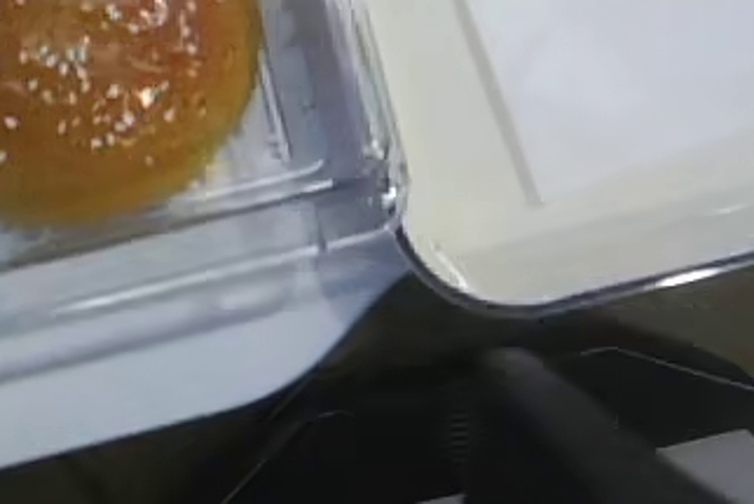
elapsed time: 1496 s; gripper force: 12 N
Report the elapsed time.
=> The elapsed time is 1496 s.
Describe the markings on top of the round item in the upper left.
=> small pale specks, like seeds
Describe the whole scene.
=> A round, seeded bun sits in a clear plastic container at the upper left, with a pale tray or container with a rounded corner beside it on the right. Below them are dark, blurry shapes, which look like part of a gripper, over a dark surface.
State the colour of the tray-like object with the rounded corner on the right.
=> It is a pale cream or off-white colour.
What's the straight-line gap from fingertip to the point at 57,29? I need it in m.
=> 0.121 m
